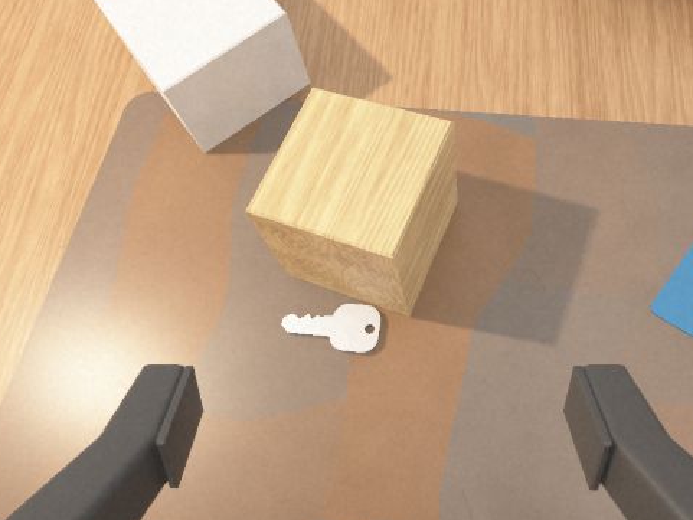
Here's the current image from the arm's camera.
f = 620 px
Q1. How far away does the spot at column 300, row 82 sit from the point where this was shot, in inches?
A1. 11.8

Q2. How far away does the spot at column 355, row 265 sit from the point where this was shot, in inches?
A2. 8.5

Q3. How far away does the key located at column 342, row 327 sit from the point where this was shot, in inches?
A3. 9.6

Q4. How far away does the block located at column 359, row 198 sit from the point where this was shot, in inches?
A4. 8.2

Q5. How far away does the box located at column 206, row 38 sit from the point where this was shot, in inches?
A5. 10.5

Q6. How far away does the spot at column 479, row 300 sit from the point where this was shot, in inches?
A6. 9.5

